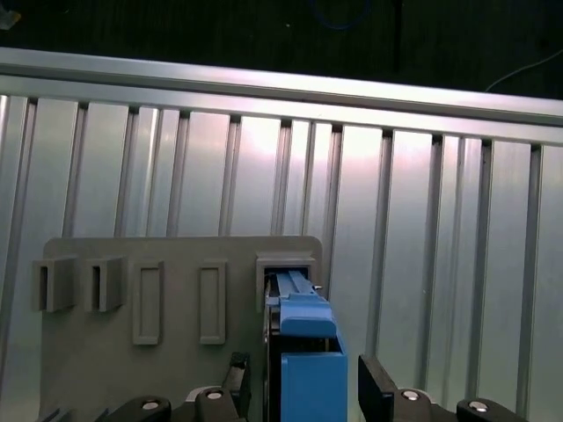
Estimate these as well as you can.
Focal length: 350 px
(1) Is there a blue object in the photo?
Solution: Yes, there is.
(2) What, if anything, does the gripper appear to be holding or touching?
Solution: The gripper's black fingers are on either side of a blue and black object, but it isn't clear whether they are touching it.
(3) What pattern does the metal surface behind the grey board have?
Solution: It has parallel grooves running along its length, like slats.
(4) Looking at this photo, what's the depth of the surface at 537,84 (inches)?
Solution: 43 inches
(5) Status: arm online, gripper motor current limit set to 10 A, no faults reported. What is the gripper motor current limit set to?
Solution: 10 A
